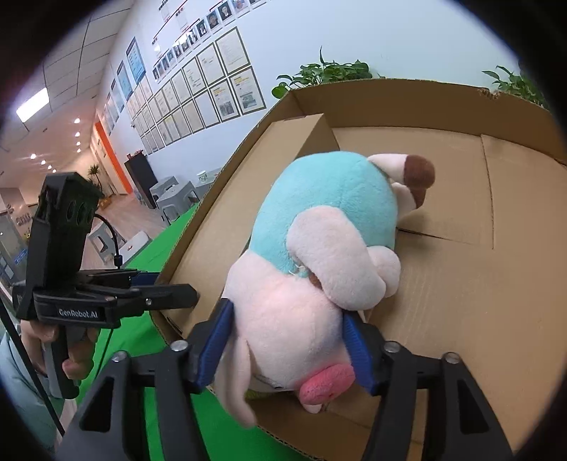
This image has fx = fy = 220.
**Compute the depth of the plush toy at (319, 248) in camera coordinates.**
approximately 94 millimetres

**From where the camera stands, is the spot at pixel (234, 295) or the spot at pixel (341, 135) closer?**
the spot at pixel (234, 295)

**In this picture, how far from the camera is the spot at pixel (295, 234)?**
approximately 101 millimetres

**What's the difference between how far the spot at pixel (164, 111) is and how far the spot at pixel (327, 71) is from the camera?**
approximately 1245 millimetres

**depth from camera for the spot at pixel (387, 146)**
approximately 285 millimetres

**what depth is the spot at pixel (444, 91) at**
approximately 204 millimetres

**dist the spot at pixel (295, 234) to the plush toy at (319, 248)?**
approximately 13 millimetres

